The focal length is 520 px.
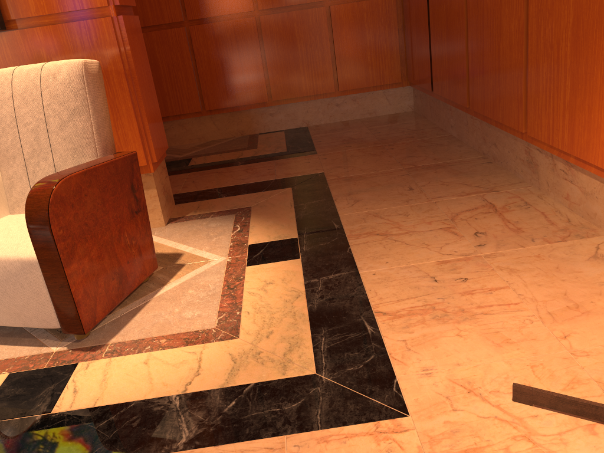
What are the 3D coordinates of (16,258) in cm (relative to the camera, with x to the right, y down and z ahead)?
(-100, 19, 183)

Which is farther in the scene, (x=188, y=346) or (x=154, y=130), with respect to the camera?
(x=154, y=130)

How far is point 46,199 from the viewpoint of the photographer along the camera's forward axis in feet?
5.70

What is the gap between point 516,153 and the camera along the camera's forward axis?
9.52 ft

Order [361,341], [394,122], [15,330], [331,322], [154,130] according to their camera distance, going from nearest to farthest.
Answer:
1. [361,341]
2. [331,322]
3. [15,330]
4. [154,130]
5. [394,122]

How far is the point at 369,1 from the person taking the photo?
182 inches

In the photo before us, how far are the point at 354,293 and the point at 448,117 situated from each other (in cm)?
245

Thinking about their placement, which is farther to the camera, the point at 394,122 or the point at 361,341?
the point at 394,122

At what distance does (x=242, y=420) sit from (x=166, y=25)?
401cm

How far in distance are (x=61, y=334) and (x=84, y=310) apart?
0.21 metres

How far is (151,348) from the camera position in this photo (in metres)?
1.81

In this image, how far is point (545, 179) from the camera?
261 centimetres

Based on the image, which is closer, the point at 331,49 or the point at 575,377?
the point at 575,377

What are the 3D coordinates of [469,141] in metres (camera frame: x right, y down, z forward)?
(1.16, -0.44, 3.63)

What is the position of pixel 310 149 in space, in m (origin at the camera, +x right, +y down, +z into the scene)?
(0.07, -0.44, 4.15)

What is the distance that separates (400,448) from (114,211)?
1.37 meters

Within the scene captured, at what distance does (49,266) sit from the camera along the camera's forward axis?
180 centimetres

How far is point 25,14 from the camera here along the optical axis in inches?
98.5

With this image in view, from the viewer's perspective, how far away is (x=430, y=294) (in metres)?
1.89

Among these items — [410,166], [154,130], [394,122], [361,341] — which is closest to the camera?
[361,341]

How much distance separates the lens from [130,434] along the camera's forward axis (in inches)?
56.4

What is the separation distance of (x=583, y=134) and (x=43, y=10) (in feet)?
8.19

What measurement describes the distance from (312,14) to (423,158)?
1926 millimetres
